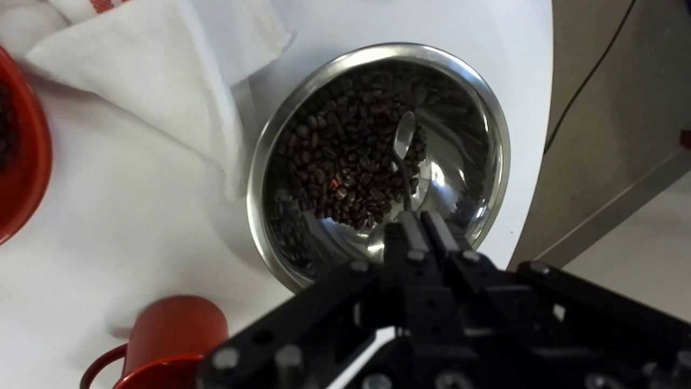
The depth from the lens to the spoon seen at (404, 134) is 12.1 in.
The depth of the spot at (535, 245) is 59.3 in.
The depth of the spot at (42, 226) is 11.4 in.
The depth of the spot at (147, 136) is 11.5 in.
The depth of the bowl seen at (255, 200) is 10.1 in.
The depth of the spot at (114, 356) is 12.8 in.
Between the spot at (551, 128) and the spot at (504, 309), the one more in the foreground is the spot at (504, 309).
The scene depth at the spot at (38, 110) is 8.6 in.
